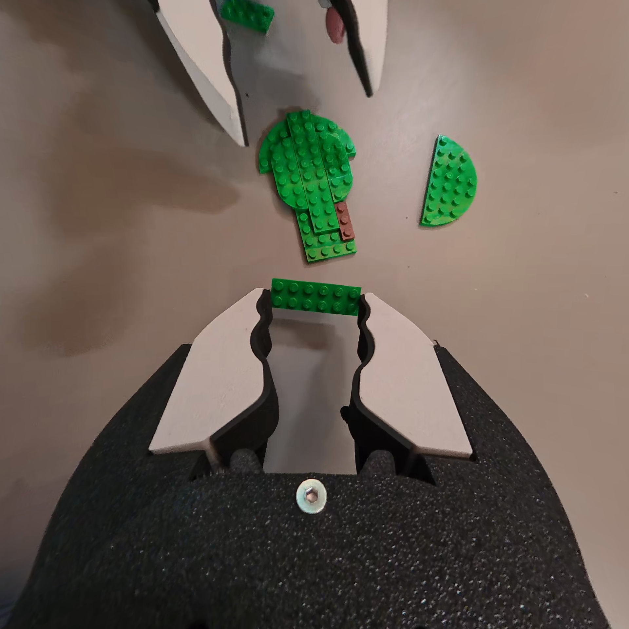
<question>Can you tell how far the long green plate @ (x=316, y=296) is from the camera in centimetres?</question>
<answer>14.2 cm.</answer>
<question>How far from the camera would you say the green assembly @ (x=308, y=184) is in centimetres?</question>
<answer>16.4 cm.</answer>
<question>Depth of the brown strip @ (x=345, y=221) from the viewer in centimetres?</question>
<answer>16.4 cm.</answer>
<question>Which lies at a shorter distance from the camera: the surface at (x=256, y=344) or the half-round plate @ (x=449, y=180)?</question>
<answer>The surface at (x=256, y=344).</answer>
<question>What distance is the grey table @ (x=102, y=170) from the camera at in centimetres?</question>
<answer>16.5 cm.</answer>
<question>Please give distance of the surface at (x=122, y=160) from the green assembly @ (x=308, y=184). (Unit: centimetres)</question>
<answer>11.8 cm.</answer>
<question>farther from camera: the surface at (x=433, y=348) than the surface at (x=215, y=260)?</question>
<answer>No.</answer>
